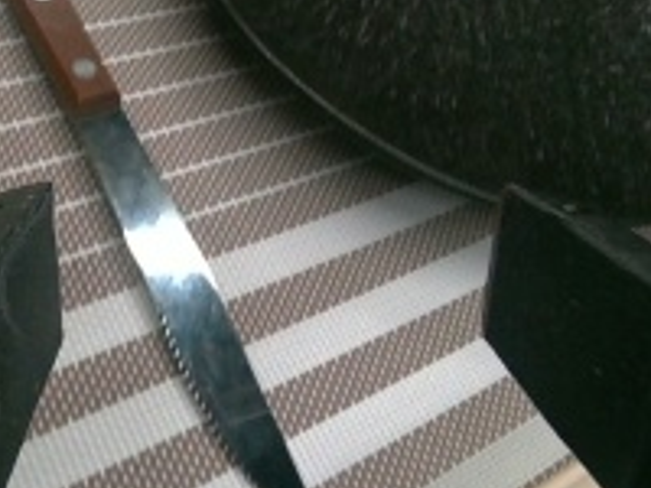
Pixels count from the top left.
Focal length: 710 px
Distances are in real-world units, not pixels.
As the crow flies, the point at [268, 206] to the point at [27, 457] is 85 millimeters.
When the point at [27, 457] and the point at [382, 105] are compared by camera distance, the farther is the point at [382, 105].
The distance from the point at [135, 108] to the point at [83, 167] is 24 millimeters.
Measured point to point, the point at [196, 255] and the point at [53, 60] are 60 millimeters apart.
